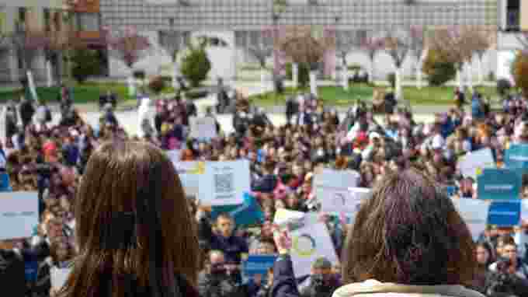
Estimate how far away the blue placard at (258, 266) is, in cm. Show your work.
Endpoints: (241, 265), (273, 265)
True size ≈ 28.5 cm
Apparent size = 273 − 241 = 32 px
Focal length ≈ 910 px
Distance from the camera = focal length × true size / apparent size = 910 × 28.5 / 32 = 810.5 cm
